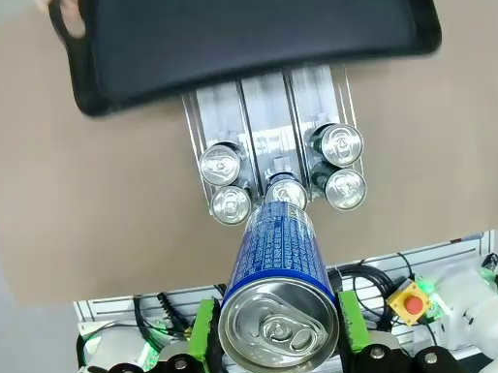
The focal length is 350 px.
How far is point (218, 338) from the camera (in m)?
0.14
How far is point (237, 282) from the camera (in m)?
0.15
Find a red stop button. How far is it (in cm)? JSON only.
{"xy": [414, 304], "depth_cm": 65.1}
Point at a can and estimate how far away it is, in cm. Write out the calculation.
Position in the image: (220, 161)
Edge pixels: (220, 142), (220, 185)
Apparent span = 185 − 142 = 43 px
Real span ≈ 5.3 cm
Depth = focal length × real span ÷ apparent span = 350 × 5.3 ÷ 43 = 43.1 cm
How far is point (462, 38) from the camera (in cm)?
48.8
